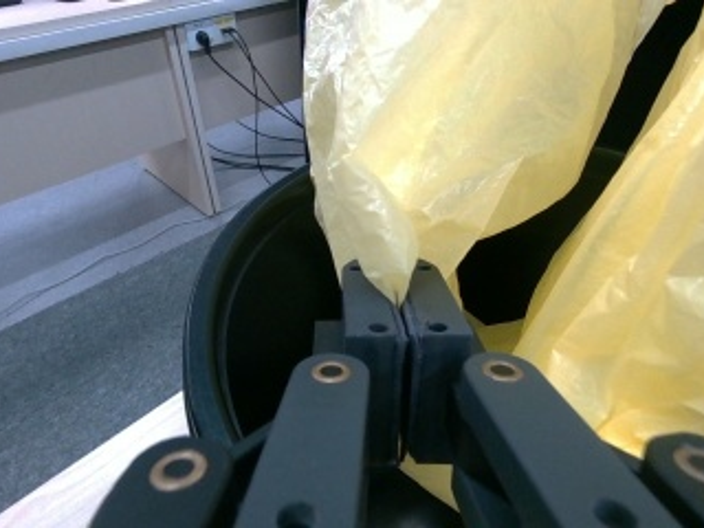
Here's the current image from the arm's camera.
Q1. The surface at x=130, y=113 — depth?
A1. 1.43 m.

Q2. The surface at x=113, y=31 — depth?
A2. 1.26 m.

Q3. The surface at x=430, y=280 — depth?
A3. 0.10 m.

